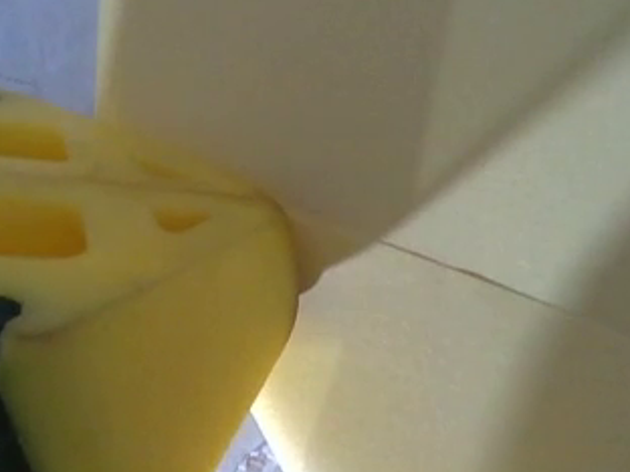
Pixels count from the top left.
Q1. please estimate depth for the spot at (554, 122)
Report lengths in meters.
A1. 0.072 m.

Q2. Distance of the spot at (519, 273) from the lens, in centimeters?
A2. 7.7 cm.

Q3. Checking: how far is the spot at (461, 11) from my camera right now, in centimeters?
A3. 7.4 cm.

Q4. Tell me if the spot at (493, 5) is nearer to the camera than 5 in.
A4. Yes.

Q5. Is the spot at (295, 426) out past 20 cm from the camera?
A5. No.

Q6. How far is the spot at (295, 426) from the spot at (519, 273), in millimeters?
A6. 34 mm.

